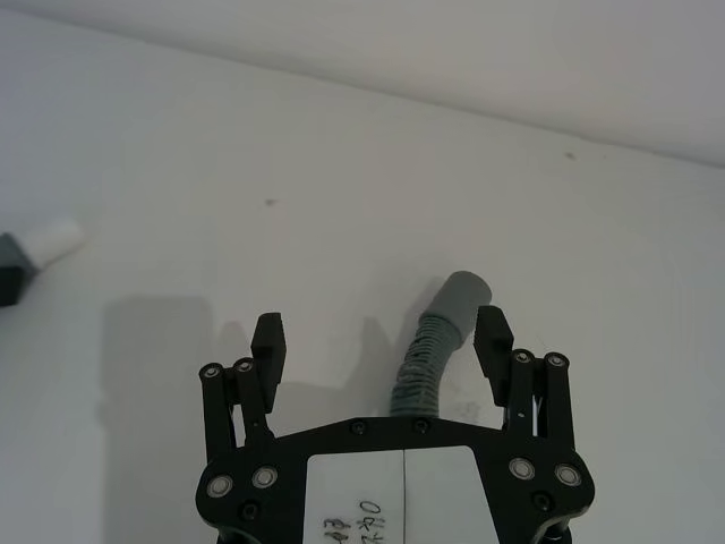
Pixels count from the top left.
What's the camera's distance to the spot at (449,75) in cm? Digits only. 39.8
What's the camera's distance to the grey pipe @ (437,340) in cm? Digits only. 21.5
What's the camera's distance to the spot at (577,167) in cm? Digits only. 39.3
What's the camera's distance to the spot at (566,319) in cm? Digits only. 28.7
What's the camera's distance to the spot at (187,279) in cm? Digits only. 26.6
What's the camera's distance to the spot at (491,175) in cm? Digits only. 37.1
